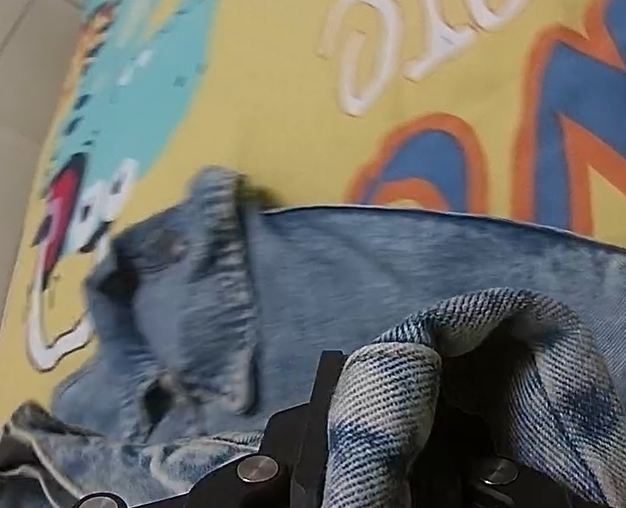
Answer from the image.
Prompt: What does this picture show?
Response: A black gripper holds a fold of denim above a yellow surface with a bright print, where more blue denim is lying.

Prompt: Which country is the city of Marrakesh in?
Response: Marrakesh is in Morocco.

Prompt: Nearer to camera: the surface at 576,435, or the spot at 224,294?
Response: the surface at 576,435

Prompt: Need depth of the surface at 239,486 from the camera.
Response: 7.8 cm

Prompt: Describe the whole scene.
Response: Blue denim clothing lies on a yellow surface printed with colourful cartoon-like shapes and lettering. In the foreground, a black gripper with silver screws is holding a fold of faded denim. A bit of pale floor shows in the upper left corner.

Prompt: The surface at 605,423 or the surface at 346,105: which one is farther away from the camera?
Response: the surface at 346,105

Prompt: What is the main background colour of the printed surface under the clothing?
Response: Yellow

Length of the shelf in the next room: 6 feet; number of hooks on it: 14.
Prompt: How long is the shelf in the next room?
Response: 6 feet

